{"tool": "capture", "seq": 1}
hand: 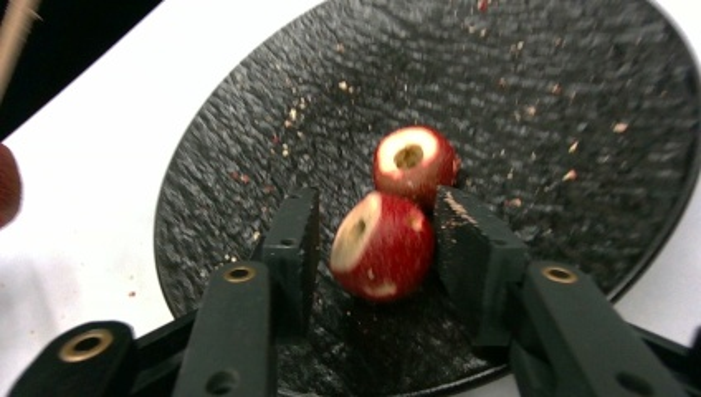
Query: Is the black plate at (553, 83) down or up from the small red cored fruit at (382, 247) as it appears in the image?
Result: Up
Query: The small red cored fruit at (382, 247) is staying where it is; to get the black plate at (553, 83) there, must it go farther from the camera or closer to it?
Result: Closer
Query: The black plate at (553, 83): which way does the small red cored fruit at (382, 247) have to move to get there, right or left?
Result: Right
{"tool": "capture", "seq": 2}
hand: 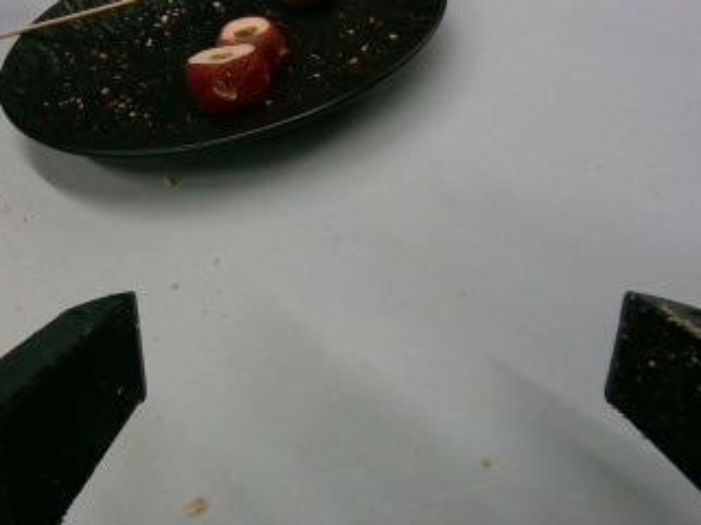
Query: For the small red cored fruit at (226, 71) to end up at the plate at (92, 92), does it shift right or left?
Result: Left
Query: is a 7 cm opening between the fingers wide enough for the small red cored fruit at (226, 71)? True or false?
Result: True
